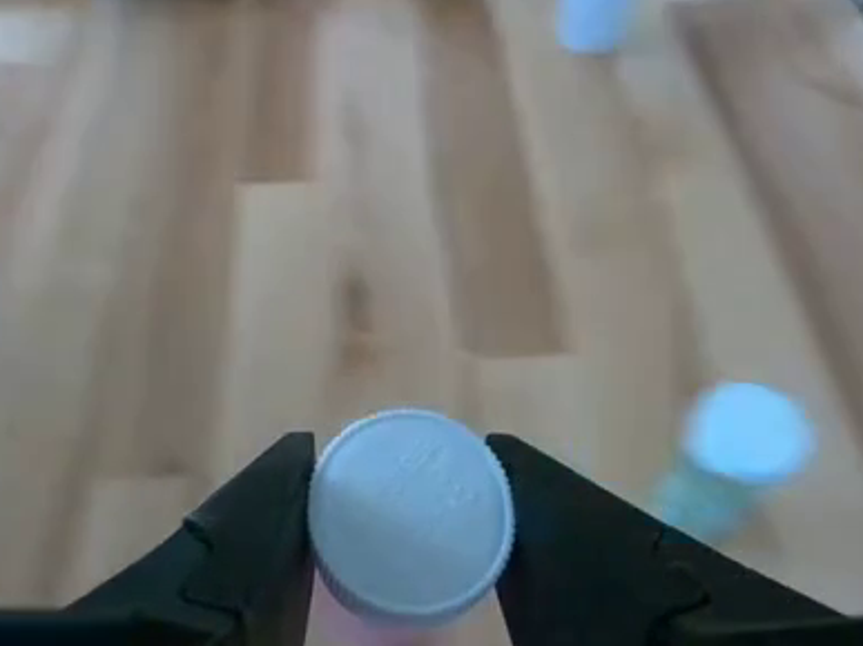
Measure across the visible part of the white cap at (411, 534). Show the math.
Physical size: about 2.7 cm
Opposite edges: (411, 410), (411, 624)
Size in pixels = 624 - 410 = 214 px
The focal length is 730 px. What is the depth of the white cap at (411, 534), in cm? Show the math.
Depth = focal length * physical size / size in pixels = 730 * 2.7 / 214 = 9.2 cm
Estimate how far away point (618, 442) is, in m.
0.249
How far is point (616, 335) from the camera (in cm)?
27.2
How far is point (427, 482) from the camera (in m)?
0.092
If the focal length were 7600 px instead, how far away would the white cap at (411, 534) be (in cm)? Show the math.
Depth = focal length * physical size / size in pixels = 7600 * 2.7 / 214 = 95.9 cm
